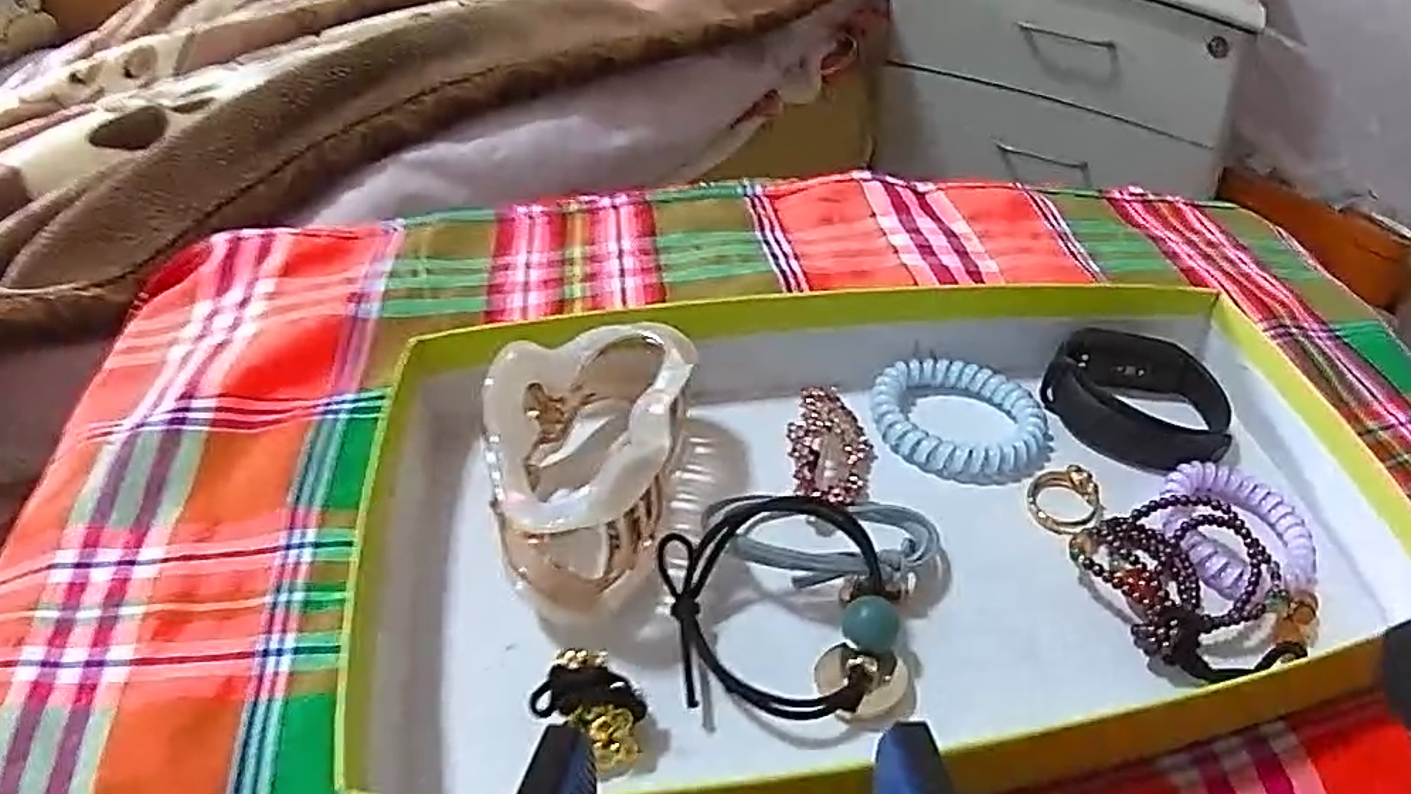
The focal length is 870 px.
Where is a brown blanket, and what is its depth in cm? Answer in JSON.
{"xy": [37, 173], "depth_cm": 54.2}
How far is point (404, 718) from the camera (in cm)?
18.1
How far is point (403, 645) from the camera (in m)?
0.194
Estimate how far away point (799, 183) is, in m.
0.375
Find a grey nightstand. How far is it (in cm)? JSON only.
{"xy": [1071, 60], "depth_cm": 75.9}
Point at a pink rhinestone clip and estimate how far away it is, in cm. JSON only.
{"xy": [833, 435], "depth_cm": 24.8}
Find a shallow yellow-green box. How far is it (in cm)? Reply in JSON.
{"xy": [1333, 457], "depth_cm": 22.8}
